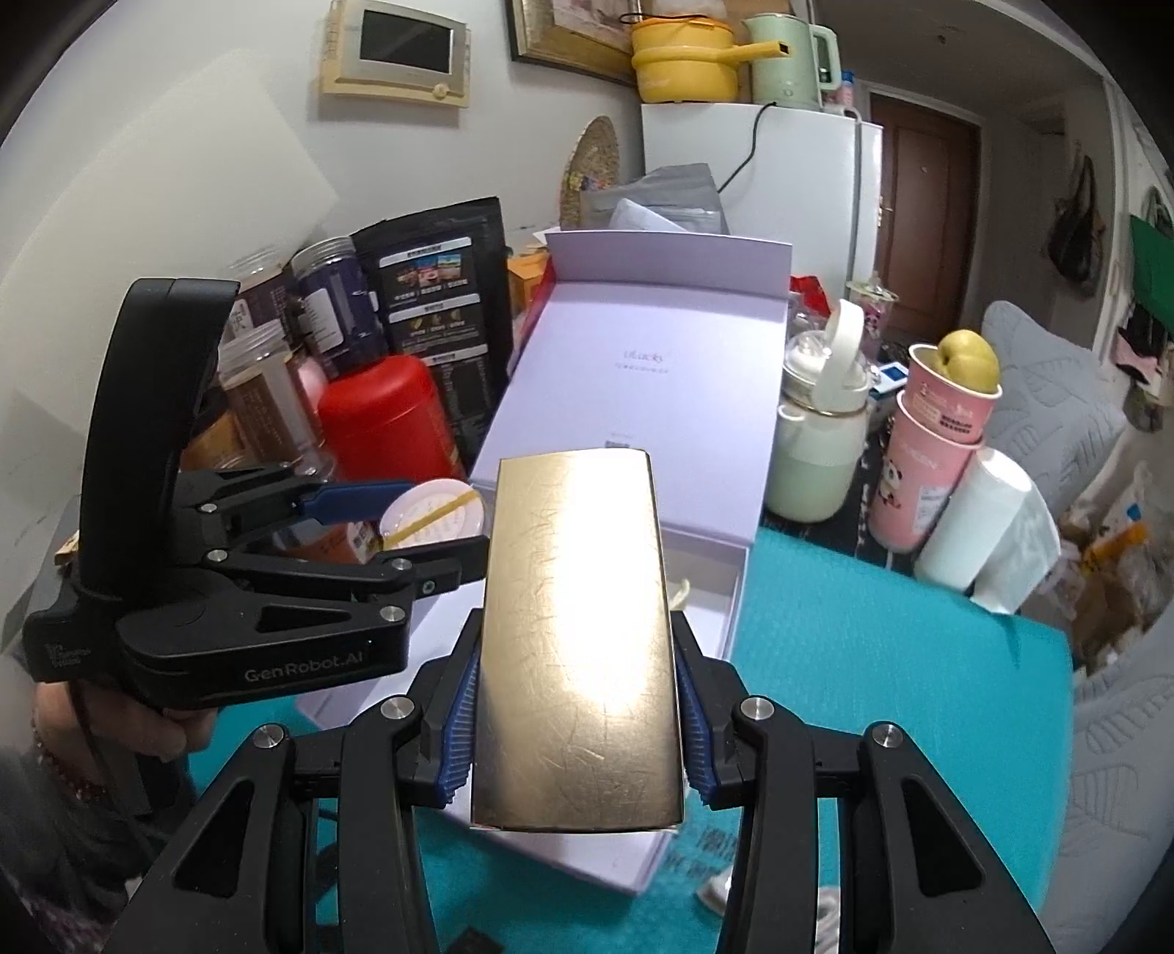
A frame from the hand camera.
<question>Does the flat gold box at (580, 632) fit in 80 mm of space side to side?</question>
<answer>yes</answer>
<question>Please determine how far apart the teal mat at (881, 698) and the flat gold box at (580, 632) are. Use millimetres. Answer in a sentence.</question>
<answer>The teal mat at (881, 698) and the flat gold box at (580, 632) sit about 271 mm from each other.</answer>
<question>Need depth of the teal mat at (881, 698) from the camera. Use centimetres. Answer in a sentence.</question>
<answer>The distance from the camera to the teal mat at (881, 698) is 23.7 cm.</answer>
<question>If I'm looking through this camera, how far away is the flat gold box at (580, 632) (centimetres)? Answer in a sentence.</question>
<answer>The flat gold box at (580, 632) is at a depth of 9.9 cm.</answer>
